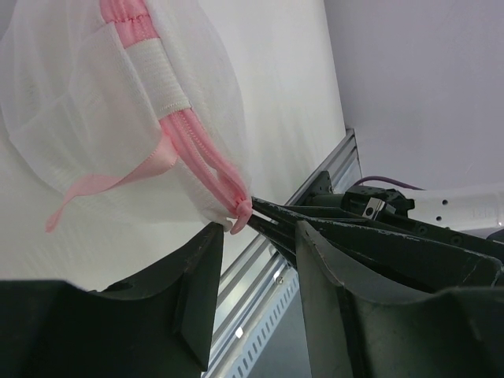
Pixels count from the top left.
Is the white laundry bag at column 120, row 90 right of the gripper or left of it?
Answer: left
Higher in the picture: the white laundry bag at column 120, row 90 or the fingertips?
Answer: the white laundry bag at column 120, row 90
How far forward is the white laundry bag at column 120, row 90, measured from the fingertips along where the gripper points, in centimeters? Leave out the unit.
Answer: 1.7
